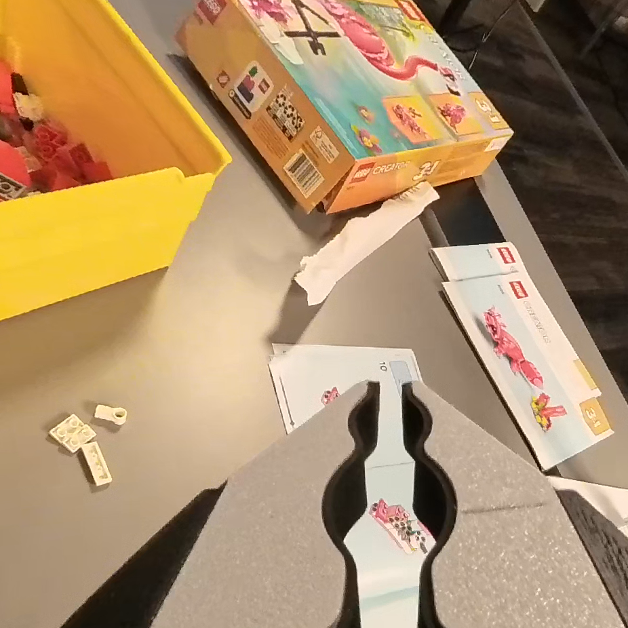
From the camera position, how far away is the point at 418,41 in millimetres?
636

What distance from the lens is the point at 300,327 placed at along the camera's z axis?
429 millimetres

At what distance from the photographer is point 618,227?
2.402 m

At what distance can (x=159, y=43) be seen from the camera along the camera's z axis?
0.557 metres

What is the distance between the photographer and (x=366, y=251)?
19.87 inches

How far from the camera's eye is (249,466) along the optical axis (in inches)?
3.95

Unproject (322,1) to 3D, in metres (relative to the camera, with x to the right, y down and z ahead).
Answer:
(0.019, -0.270, 0.583)

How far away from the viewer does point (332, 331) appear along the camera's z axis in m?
0.439

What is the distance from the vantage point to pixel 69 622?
0.071m

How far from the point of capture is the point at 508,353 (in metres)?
0.505
